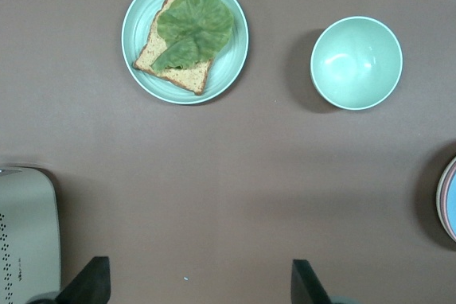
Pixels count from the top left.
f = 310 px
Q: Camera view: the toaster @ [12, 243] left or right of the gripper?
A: left
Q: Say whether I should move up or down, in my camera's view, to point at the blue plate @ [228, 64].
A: up
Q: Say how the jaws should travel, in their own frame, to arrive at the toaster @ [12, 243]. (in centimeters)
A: left by 26.4, down by 7.0, forward by 23.2
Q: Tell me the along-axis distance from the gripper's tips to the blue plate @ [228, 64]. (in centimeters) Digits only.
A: 34.7
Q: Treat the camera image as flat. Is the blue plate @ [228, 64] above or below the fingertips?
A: above
